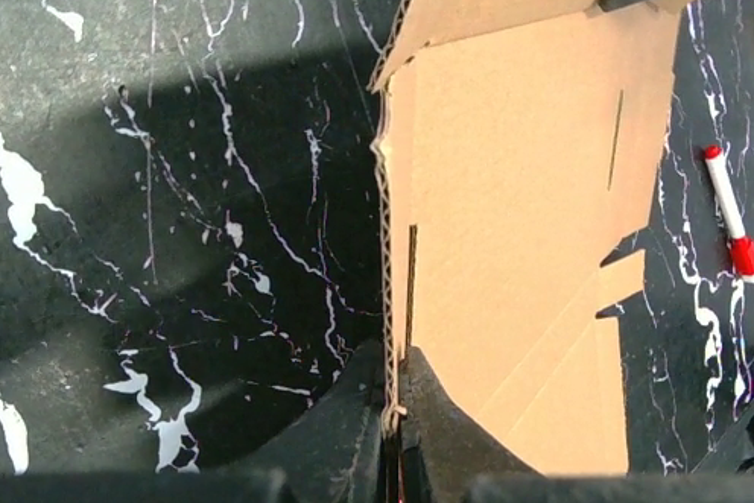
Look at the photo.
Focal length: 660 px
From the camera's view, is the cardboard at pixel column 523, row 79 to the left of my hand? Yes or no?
no

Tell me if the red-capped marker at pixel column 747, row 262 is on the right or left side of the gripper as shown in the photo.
right

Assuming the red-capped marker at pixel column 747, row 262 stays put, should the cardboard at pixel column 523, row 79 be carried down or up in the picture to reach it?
down

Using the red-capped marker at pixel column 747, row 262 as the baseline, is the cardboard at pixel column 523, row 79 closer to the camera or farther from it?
closer

